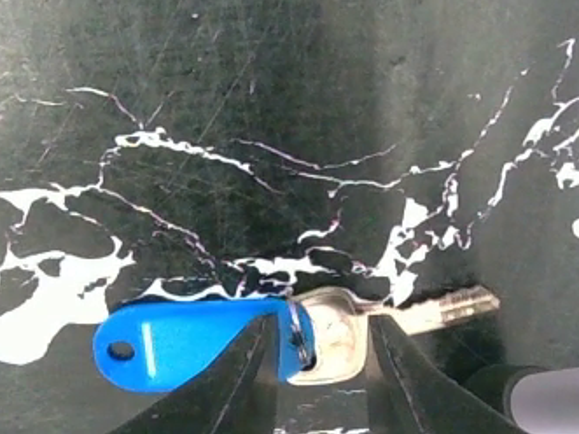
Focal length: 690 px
Where along the depth axis is the point at [280, 326], counting from the camera? About 15.3 cm.
Roughly how far is the point at [487, 298] from the point at [369, 322] in the actual scene? Close to 4.2 cm.
Is the point at [154, 233] less than 20 cm from the camera? Write 1 for yes and 0 for no. 1
what is distance of the point at [369, 322] to the camera Close to 13.4 cm.
What is the depth value of the point at [487, 298]? That's 16.2 cm.
